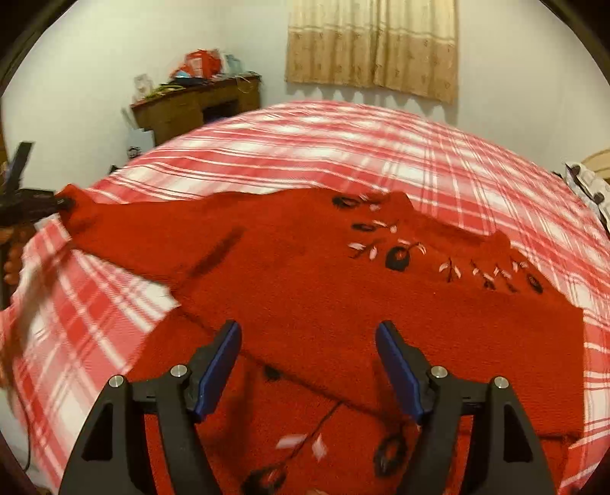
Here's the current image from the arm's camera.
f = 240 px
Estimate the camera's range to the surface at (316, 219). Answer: 234 millimetres.
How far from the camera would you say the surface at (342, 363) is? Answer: 131 millimetres.
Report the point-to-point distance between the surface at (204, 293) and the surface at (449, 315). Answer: 187 millimetres.
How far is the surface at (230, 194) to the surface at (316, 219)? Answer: 123 millimetres.
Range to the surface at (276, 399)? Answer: 117 millimetres.
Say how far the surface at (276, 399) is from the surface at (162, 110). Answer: 1876 millimetres.
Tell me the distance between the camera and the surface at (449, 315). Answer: 148 millimetres.
